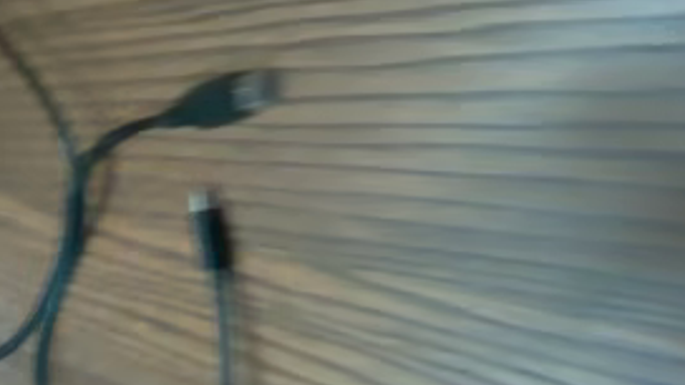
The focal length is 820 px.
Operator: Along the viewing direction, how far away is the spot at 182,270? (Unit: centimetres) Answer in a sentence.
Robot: It's roughly 32.3 cm from the lens.
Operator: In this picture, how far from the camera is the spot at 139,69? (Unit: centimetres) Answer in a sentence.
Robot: The depth is 31.4 cm.
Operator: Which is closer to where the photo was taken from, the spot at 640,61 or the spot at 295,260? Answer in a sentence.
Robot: The spot at 640,61 is closer.
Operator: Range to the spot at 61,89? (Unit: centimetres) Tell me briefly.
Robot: Roughly 33.6 cm.
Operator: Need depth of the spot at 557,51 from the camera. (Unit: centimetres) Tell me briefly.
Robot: 24.2 cm from the camera.
